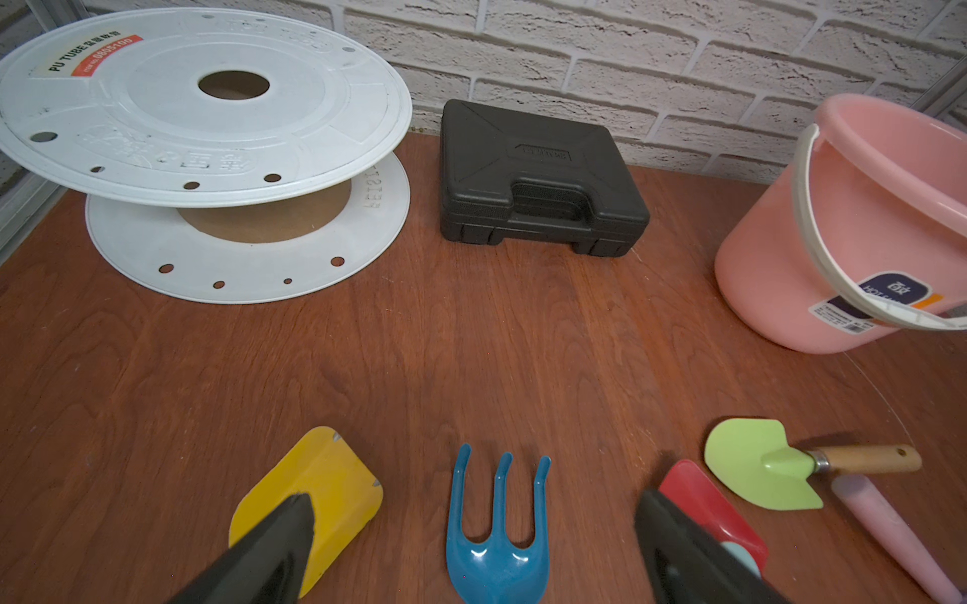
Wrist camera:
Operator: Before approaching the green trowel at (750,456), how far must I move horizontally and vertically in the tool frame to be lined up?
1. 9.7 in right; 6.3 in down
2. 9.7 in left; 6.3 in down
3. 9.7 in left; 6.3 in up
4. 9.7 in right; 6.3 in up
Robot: 1
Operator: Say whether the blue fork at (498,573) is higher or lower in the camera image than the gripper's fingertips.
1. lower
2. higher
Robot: 1
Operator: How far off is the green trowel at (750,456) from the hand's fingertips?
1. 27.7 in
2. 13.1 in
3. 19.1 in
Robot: 2
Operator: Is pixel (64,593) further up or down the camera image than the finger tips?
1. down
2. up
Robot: 1
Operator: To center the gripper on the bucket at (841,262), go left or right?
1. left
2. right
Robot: 2
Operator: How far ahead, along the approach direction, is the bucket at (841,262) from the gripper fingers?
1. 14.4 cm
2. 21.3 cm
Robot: 2
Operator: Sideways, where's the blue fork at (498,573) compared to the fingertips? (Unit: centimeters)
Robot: 1.4 cm right
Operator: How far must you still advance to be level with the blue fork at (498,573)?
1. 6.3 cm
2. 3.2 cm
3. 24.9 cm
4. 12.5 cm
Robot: 1
